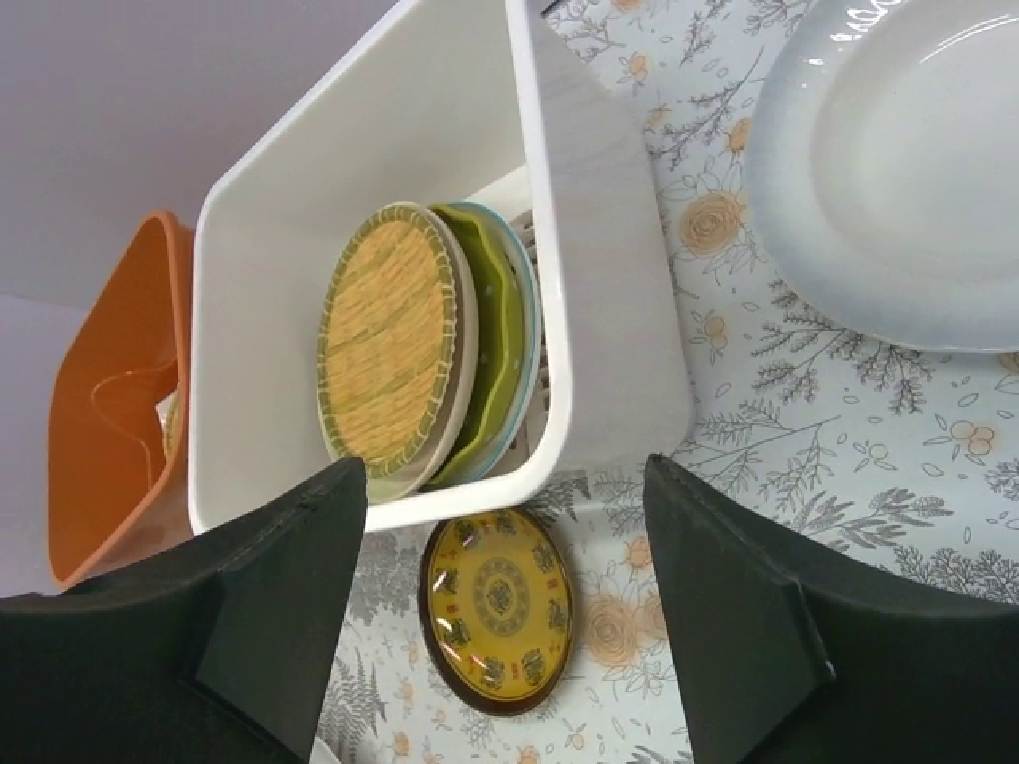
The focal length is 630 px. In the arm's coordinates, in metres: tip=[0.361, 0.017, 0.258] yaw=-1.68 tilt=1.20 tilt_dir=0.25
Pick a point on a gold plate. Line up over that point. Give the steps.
Gold plate: pixel (494, 592)
Where the gripper would land: (814, 492)
Gap right in the picture ≈ -0.228 m
Gap up in the picture ≈ -0.070 m
Picture right, in the arm's axes = (cos(yaw), sin(yaw)) = (cos(-1.68), sin(-1.68)) = (-0.109, -0.994)
Picture up, in the arm's axes = (-sin(yaw), cos(yaw)) = (0.994, -0.109)
Move = gap right × picture right + gap up × picture up = -0.228 × (-0.109, -0.994) + (-0.070) × (0.994, -0.109) = (-0.045, 0.234) m
Target = tip + move = (0.361, 0.017) + (-0.045, 0.234) = (0.316, 0.251) m
Distance to move = √((-0.045)² + 0.234²) = 0.238 m
Lined up before the move (within 0.02 m)? 0.238 ≥ 0.02, so no
